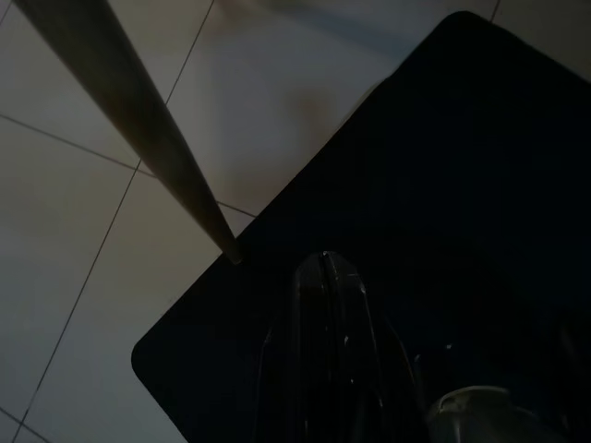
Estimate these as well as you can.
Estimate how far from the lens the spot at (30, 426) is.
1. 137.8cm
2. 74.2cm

2

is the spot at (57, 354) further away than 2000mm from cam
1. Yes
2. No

2

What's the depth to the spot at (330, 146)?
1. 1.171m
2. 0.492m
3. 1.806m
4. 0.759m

4

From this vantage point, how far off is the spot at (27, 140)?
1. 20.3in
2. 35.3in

2

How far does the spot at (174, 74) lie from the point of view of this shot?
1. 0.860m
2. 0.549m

1

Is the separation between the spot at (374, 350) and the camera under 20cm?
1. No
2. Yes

2

